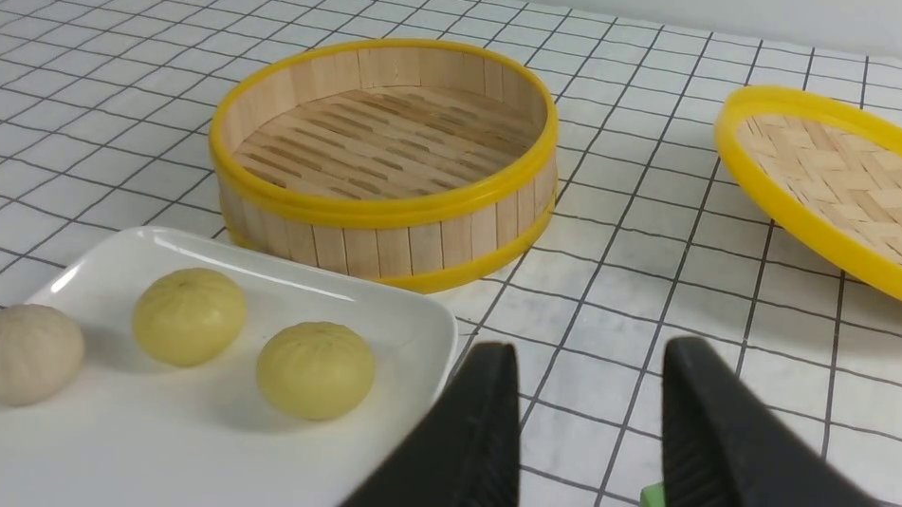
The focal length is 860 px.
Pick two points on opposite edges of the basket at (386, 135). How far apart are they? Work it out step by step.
Real size ≈ 20.4 cm
Edge pixels: (214, 165), (555, 165)
Size in pixels = 555 − 214 = 341 px
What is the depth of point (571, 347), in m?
0.476
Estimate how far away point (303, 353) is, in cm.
40.7
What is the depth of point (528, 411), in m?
0.437
